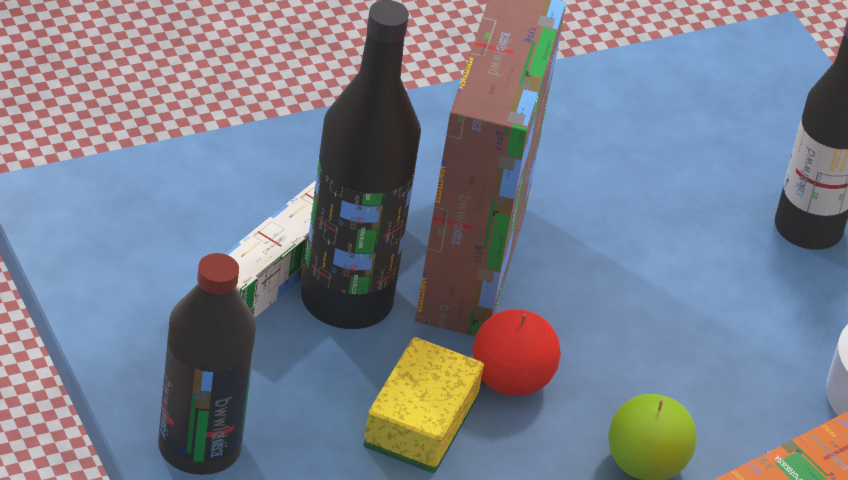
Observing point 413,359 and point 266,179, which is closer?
point 413,359

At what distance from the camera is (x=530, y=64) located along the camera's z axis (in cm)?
252.4

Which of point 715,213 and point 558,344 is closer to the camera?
point 558,344

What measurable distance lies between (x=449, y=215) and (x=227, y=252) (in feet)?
0.611

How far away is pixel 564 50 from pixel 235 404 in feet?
5.138

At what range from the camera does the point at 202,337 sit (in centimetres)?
238.7

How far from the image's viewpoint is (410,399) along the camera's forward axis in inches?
98.78

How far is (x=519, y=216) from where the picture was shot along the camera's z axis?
2658 mm

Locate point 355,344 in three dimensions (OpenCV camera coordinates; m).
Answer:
(-0.055, 0.084, 2.602)

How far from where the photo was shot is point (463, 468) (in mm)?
2519

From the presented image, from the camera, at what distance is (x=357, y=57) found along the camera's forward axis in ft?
12.724

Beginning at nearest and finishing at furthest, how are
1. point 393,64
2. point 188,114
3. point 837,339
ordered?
point 393,64 < point 837,339 < point 188,114

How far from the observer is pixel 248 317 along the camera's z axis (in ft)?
7.889

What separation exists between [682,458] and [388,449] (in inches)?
8.94

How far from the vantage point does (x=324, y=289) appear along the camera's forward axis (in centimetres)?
259.2

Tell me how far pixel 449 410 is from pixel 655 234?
32.2 cm

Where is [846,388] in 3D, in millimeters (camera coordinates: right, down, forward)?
(337, 118, 2588)
